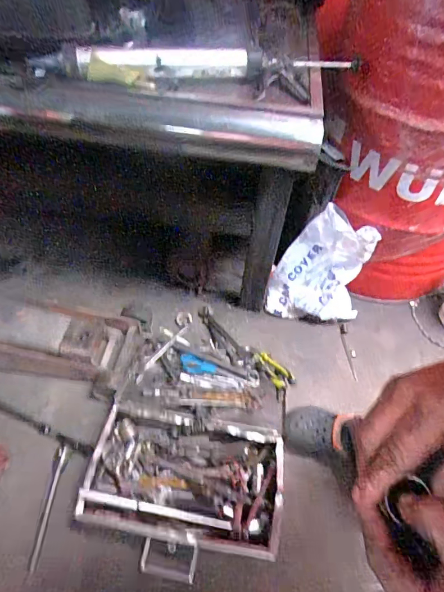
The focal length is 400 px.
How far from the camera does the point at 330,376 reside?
1204mm

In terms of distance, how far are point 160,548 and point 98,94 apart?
2.981 ft

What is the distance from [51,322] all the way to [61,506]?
45.9cm

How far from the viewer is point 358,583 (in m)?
0.84

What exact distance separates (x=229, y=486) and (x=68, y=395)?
47.6 centimetres

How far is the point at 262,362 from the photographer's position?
109.6cm

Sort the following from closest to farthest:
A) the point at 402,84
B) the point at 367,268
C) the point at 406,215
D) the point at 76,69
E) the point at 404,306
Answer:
the point at 76,69
the point at 402,84
the point at 406,215
the point at 367,268
the point at 404,306

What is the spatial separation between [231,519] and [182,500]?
111 millimetres

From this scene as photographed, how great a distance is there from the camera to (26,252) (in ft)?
3.71

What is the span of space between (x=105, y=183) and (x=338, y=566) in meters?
1.02

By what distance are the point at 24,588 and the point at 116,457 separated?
0.28m

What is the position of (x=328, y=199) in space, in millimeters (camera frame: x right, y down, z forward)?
(304, -277, 1148)

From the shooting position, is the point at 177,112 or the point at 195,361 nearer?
the point at 177,112

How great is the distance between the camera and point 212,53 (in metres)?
0.87

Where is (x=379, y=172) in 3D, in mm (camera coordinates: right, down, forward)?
(416, -328, 1064)

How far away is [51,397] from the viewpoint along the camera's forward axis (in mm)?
1036

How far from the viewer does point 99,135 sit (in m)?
0.85

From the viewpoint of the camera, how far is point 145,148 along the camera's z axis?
0.85 meters

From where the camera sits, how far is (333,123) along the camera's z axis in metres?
1.03

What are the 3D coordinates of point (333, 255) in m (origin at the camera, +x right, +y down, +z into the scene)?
(0.327, -0.118, 1.176)

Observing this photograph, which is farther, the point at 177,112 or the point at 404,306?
the point at 404,306

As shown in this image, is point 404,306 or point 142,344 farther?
point 404,306

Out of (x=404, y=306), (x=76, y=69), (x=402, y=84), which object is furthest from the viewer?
(x=404, y=306)
